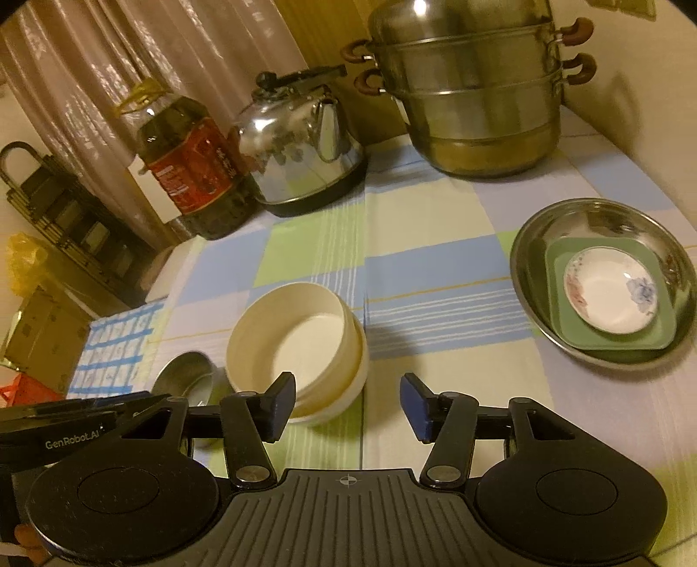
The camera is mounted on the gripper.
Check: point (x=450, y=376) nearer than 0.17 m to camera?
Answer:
no
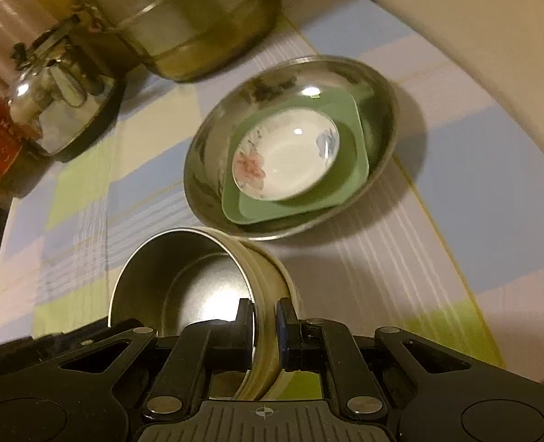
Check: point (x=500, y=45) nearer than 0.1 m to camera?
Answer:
no
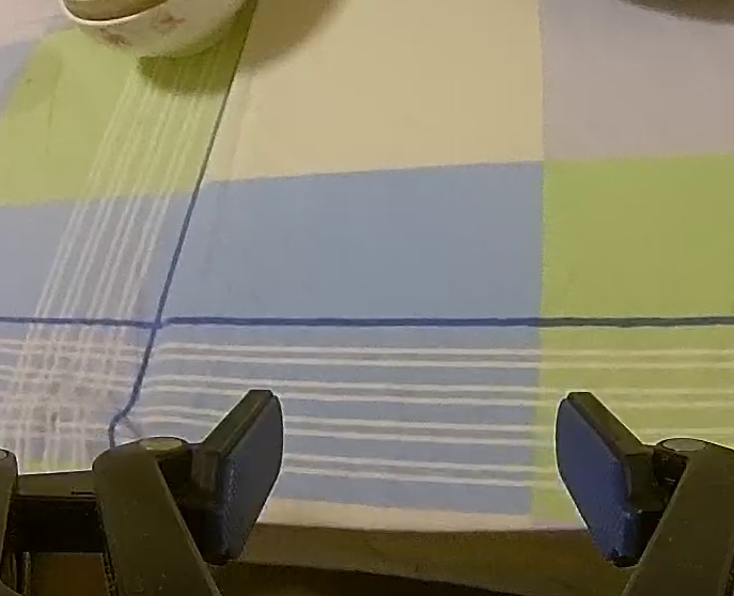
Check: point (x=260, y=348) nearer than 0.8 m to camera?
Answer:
yes
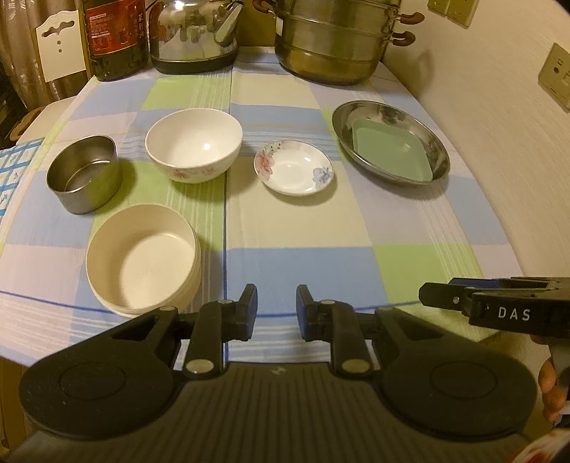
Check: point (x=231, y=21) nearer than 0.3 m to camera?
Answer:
no
